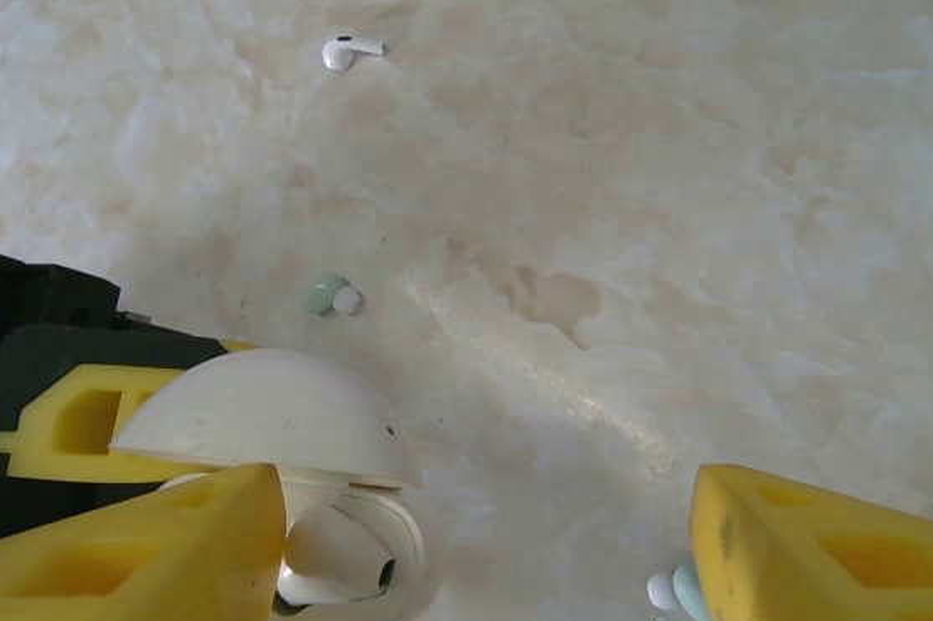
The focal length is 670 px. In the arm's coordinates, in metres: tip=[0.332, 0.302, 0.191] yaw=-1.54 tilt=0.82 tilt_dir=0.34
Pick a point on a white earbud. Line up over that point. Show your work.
White earbud: at (339, 51)
Spot straight below the gripper: (625, 478)
Error right in the image ≈ -0.130 m
Error up in the image ≈ 0.208 m
Image right, in the arm's axes = (cos(yaw), sin(yaw)) = (cos(-1.54), sin(-1.54)) = (0.031, -1.000)
Image up, in the arm's axes = (-sin(yaw), cos(yaw)) = (1.000, 0.031)
Move = error right × image right + error up × image up = -0.130 × (0.031, -1.000) + 0.208 × (1.000, 0.031) = (0.204, 0.136) m
New position = tip + move = (0.332, 0.302) + (0.204, 0.136) = (0.536, 0.438) m
Length of the move = √(0.204² + 0.136²) = 0.245 m
Lined up before the move (within 0.02 m)? 0.245 ≥ 0.02, so no
